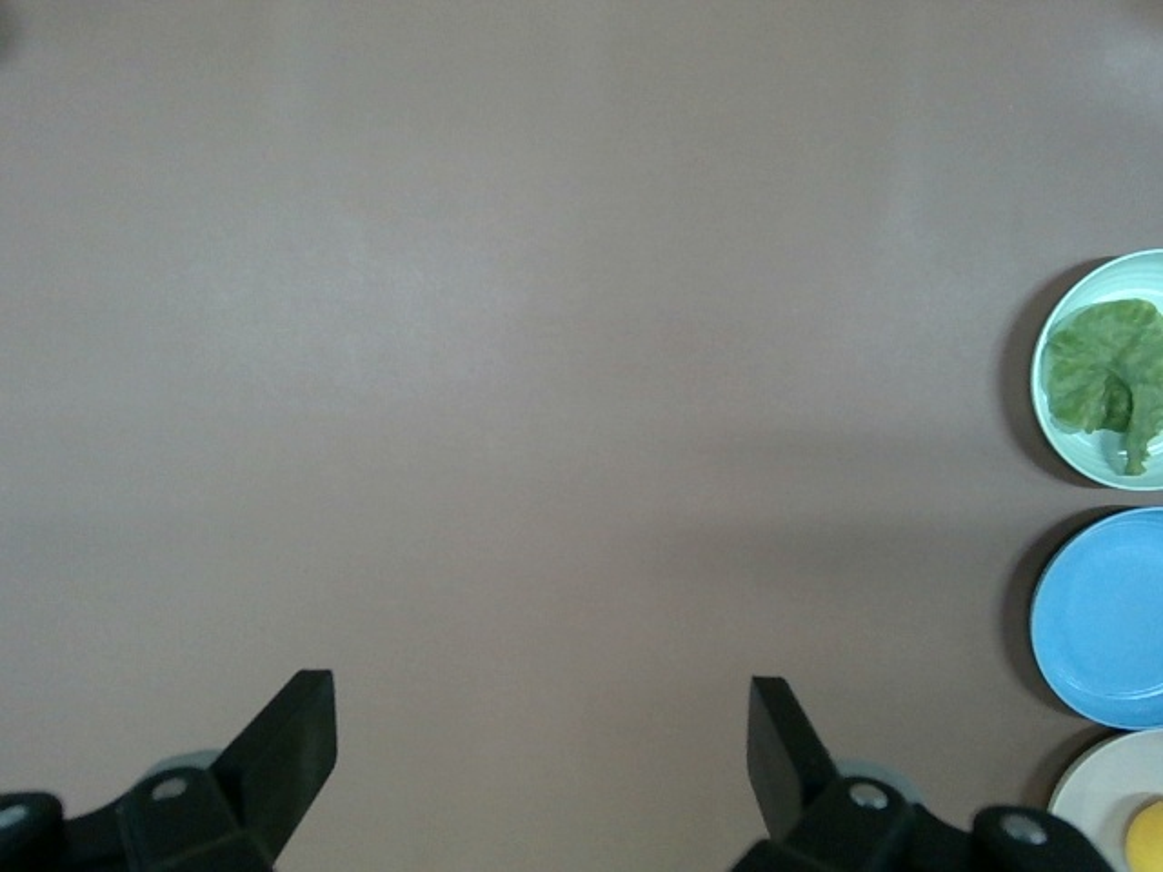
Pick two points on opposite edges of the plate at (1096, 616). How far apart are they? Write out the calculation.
True span ≈ 17.7 cm
Edge pixels: (1096, 522), (1096, 720)
Span in pixels = 720 - 522 = 198 px
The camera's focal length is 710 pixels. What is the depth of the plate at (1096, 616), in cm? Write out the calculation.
Distance from the camera = focal length · true span / span in pixels = 710 · 17.7 / 198 = 63.5 cm
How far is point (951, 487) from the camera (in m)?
0.613
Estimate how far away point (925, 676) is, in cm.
63.2
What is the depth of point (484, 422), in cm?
61.1
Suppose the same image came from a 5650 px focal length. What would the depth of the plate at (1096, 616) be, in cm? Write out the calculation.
Distance from the camera = focal length · true span / span in pixels = 5650 · 17.7 / 198 = 505.1 cm
